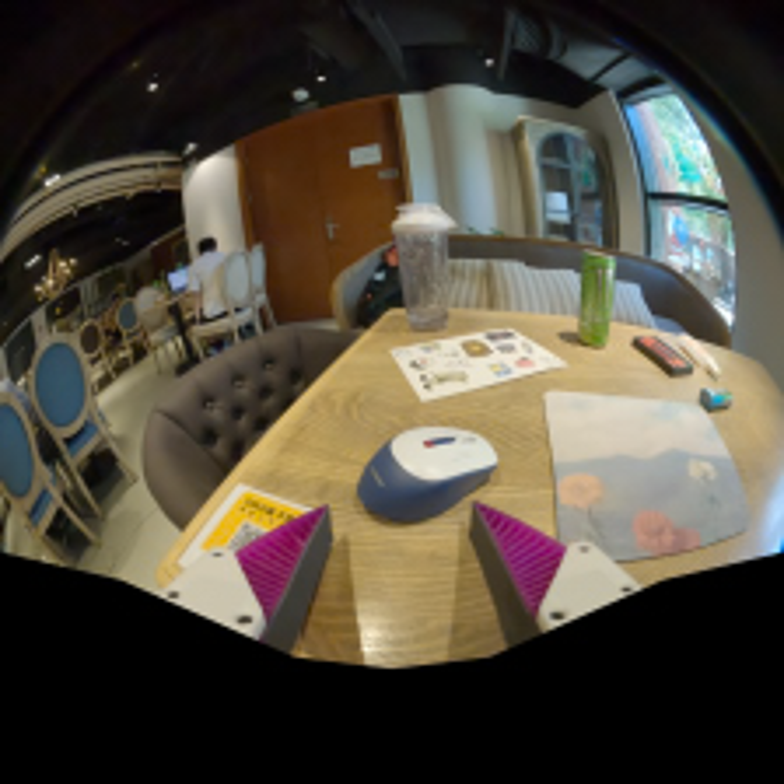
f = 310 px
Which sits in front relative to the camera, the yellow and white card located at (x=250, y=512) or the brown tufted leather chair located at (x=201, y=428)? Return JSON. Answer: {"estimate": "yellow and white card"}
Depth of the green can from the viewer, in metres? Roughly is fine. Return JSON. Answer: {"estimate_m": 0.35}
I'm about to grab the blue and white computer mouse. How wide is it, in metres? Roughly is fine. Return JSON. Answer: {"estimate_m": 0.07}
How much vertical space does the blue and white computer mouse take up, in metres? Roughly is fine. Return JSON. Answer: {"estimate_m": 0.04}
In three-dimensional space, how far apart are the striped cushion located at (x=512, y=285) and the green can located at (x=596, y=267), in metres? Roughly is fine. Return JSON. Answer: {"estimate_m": 0.85}
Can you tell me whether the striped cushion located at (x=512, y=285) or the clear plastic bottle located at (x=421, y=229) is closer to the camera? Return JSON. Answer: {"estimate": "clear plastic bottle"}
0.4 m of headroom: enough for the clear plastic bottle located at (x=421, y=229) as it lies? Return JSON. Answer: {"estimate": true}
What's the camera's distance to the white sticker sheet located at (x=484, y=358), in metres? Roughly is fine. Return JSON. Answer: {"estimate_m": 0.41}
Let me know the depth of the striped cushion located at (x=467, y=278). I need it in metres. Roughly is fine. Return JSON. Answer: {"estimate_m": 1.29}
